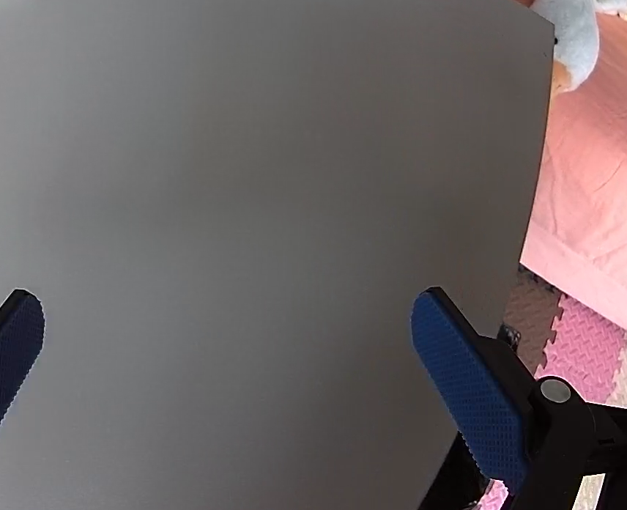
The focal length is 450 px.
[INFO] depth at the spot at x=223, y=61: 20 cm.
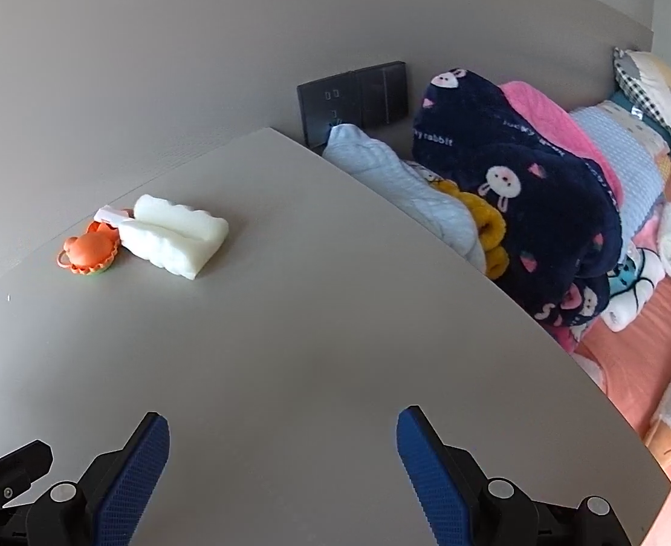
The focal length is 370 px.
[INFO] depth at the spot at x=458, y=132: 41 cm.
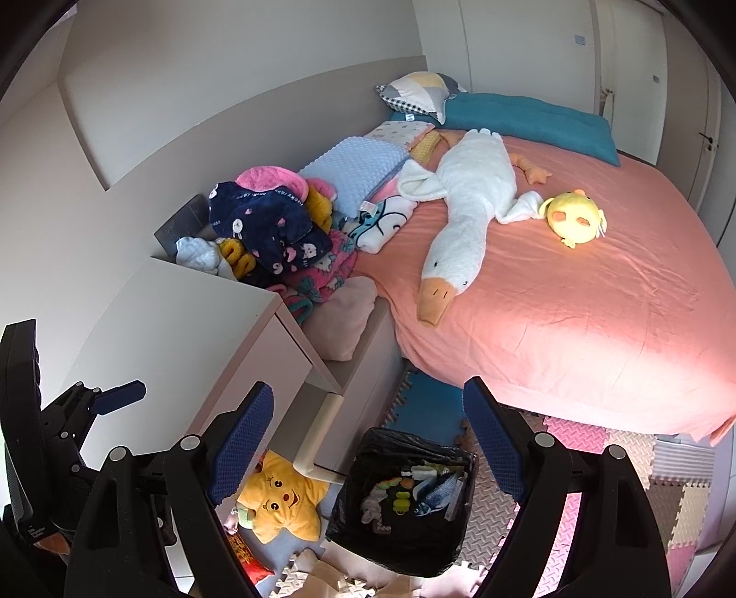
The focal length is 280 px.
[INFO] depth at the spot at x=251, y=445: 9 cm.
